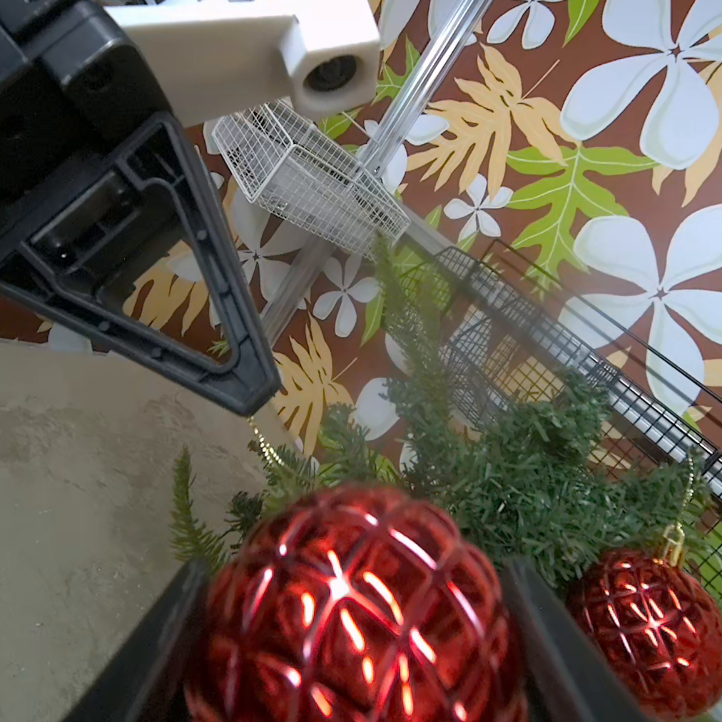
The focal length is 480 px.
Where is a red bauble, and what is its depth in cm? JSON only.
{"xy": [360, 634], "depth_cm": 6.4}
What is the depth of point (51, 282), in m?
0.130
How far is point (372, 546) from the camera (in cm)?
7.1
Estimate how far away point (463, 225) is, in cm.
71.1
